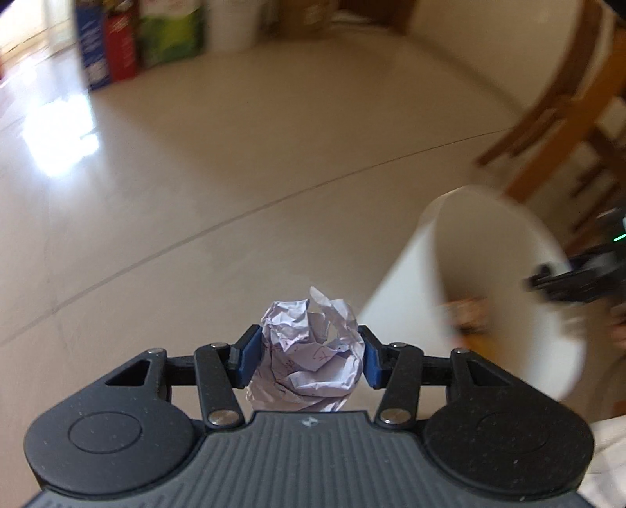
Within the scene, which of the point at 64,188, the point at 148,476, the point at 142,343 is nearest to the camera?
the point at 148,476

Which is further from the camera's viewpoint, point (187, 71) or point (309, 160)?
point (187, 71)

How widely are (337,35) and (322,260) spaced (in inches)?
58.72

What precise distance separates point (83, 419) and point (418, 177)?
2.573 ft

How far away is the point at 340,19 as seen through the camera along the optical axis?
1.454m

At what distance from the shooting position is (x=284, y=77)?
33.93 inches

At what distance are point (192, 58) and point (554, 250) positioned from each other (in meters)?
1.250

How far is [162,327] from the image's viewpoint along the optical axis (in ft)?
1.333

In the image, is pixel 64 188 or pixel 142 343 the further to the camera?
pixel 64 188

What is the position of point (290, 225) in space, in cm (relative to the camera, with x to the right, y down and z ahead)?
(-3.4, -6.8, 54.6)

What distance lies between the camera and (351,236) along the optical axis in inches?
22.03

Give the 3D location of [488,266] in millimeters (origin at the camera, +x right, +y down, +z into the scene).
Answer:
(258, 7, 364)

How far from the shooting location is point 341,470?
0.045 m

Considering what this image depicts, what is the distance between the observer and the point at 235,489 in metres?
0.039

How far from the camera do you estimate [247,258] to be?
19.45 inches

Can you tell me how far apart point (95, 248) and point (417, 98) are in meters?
1.179

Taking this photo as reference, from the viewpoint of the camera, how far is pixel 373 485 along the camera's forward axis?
4.1cm

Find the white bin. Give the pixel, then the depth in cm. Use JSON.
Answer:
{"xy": [489, 250], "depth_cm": 35.0}
